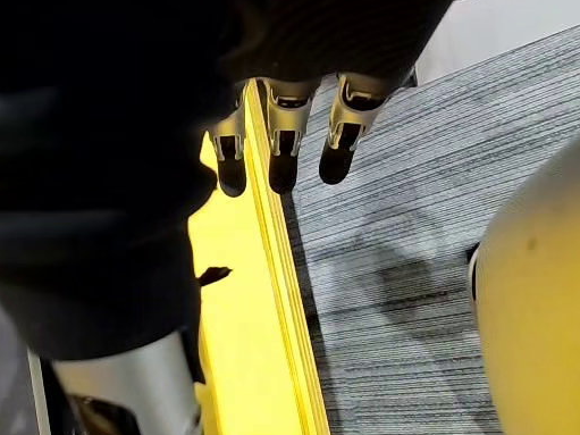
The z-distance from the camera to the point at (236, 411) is 426 millimetres.
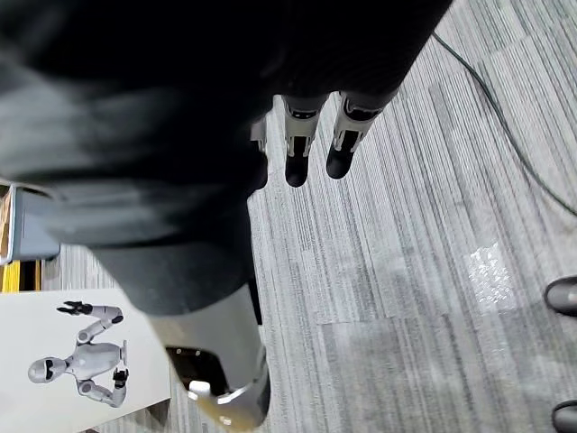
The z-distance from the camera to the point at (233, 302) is 66 millimetres.
